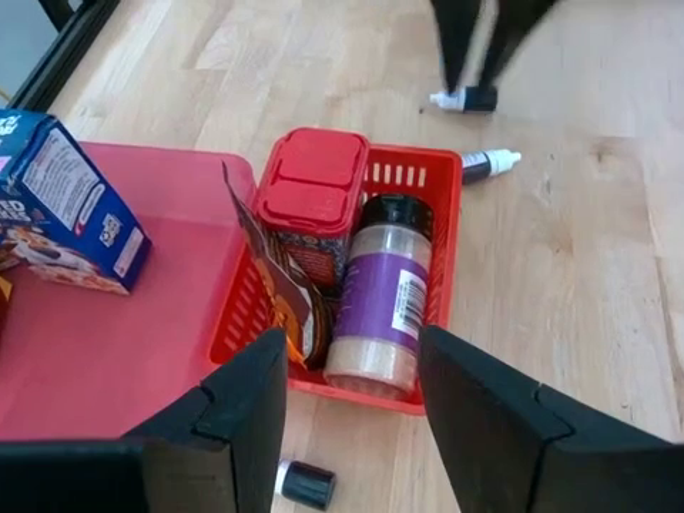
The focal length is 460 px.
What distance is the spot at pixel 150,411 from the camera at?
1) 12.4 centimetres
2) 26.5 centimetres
2

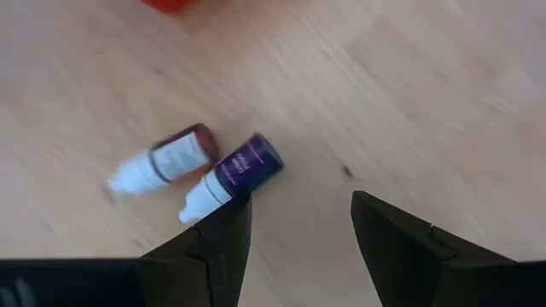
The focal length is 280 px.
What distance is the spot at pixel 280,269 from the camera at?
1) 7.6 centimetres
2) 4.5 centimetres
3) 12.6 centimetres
3

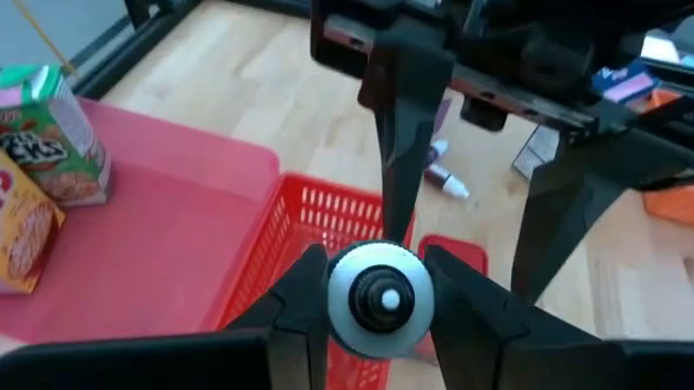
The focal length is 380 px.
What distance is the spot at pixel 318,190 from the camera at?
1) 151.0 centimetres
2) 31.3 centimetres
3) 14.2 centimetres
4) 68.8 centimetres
2

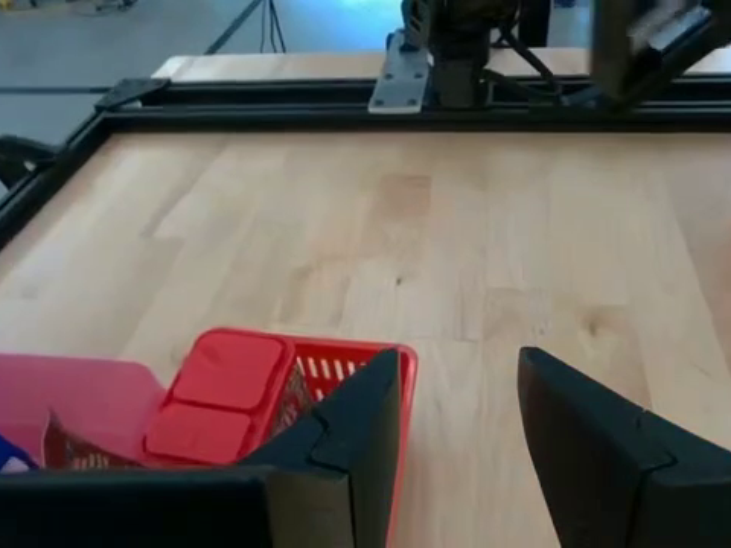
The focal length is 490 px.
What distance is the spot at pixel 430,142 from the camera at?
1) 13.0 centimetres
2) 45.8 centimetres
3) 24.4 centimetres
2

